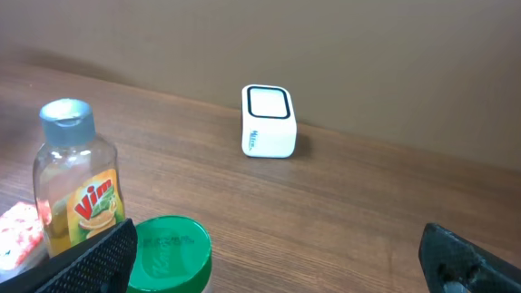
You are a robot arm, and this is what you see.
fingertip approach distance the bottle located at (76, 185) (cm): 10.5
lateral correction for the bottle located at (76, 185) (cm; use signs: + is right): -14.9
